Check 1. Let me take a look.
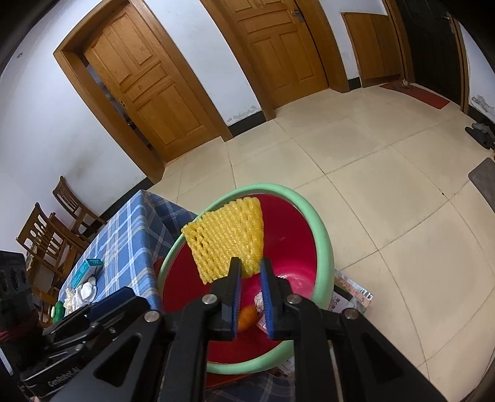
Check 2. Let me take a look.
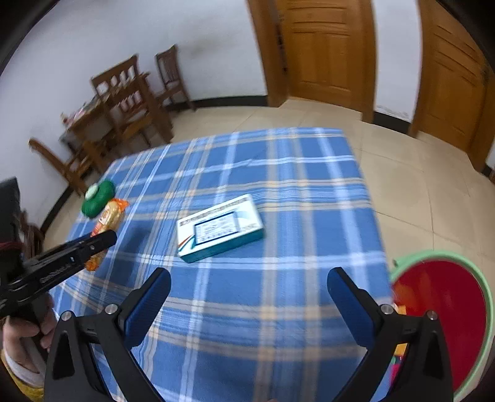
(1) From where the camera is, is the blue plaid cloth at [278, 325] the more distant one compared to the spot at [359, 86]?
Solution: no
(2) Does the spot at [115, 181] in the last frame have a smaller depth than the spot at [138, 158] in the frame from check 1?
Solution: yes
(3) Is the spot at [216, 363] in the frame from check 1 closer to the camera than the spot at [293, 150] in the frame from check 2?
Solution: yes
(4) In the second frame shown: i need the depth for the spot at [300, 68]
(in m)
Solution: 1.408 m
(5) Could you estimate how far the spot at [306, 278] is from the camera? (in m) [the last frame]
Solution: 0.160 m
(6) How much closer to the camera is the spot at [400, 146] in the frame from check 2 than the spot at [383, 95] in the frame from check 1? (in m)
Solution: 0.198 m
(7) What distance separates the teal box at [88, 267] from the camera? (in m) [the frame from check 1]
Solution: 0.263 m
